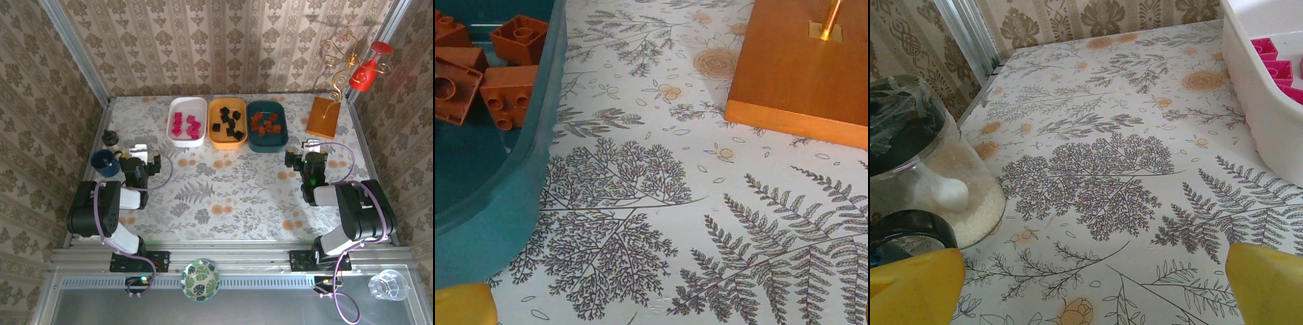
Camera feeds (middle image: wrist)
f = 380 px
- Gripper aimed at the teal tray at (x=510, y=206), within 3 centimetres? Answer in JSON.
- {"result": false}
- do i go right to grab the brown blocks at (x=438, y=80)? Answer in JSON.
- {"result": false}
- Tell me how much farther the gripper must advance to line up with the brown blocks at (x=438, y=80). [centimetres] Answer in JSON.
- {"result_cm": 13.2}
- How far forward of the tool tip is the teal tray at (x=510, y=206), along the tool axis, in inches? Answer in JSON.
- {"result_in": 2.1}
